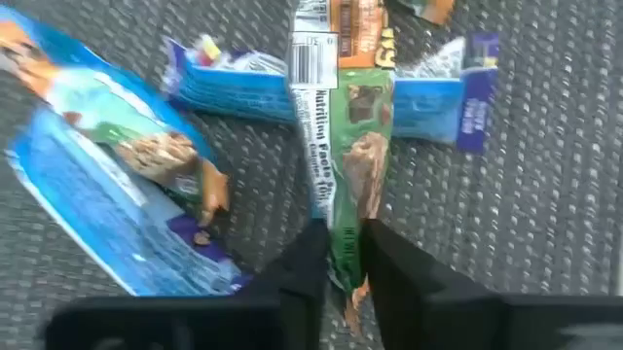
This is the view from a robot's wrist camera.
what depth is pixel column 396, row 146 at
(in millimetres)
135 millimetres
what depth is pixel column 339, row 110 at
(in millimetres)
100 millimetres
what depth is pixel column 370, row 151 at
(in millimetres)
100 millimetres
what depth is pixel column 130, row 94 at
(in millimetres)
123 millimetres
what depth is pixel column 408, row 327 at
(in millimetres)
66 millimetres
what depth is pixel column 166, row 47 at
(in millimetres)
149 millimetres
